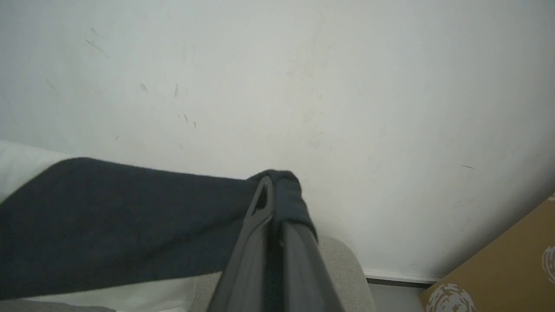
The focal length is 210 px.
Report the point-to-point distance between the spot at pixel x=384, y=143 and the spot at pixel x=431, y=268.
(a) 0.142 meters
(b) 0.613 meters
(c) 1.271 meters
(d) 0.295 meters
(b) 0.613 meters
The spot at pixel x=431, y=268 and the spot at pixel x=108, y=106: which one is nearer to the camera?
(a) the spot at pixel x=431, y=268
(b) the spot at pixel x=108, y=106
(b) the spot at pixel x=108, y=106
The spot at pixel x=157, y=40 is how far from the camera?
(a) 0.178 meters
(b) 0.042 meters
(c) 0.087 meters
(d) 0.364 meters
(d) 0.364 meters
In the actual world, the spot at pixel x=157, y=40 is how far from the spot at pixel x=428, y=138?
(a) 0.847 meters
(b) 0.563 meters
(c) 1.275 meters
(b) 0.563 meters
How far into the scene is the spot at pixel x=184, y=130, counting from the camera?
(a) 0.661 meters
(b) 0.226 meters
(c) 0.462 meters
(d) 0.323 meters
(c) 0.462 meters
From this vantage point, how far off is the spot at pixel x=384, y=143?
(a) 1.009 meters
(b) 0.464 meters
(b) 0.464 meters
